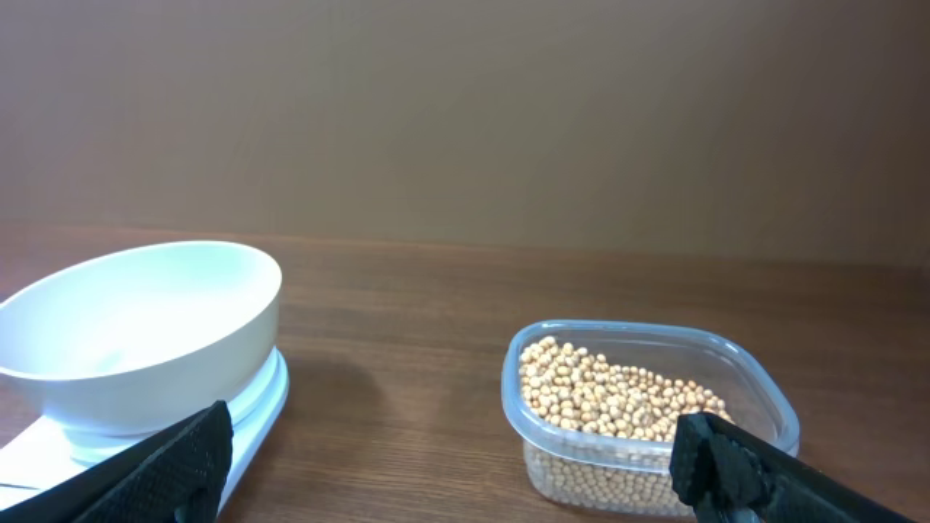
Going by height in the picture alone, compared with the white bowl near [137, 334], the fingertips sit lower.
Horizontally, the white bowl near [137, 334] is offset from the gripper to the left.
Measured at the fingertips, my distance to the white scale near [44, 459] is 32.4 centimeters.
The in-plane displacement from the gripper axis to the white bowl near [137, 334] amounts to 24.7 centimeters to the left and 12.7 centimeters down.
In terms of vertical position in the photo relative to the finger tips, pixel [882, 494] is further down.
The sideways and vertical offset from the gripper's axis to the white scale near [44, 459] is 25.2 centimeters to the left and 15.5 centimeters down.
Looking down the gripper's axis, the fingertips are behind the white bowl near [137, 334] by 22.6 centimeters.
